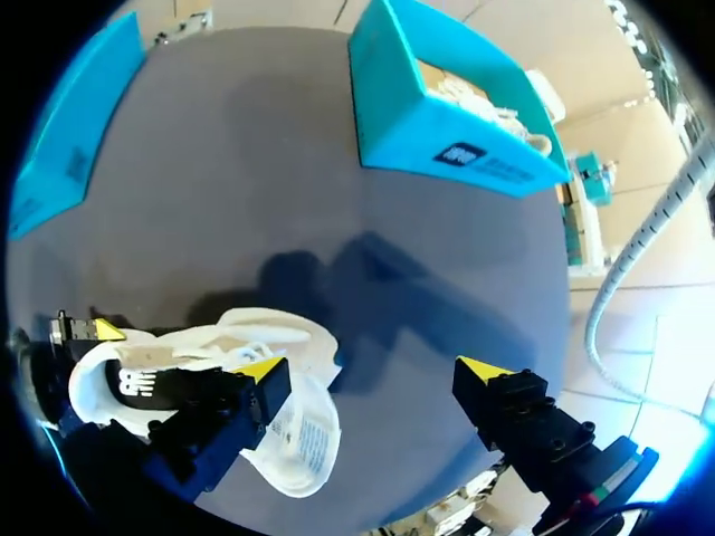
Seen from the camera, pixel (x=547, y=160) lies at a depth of 24 centimeters.
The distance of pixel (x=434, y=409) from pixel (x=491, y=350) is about 15 centimeters.
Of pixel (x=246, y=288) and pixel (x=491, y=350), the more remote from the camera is pixel (x=491, y=350).
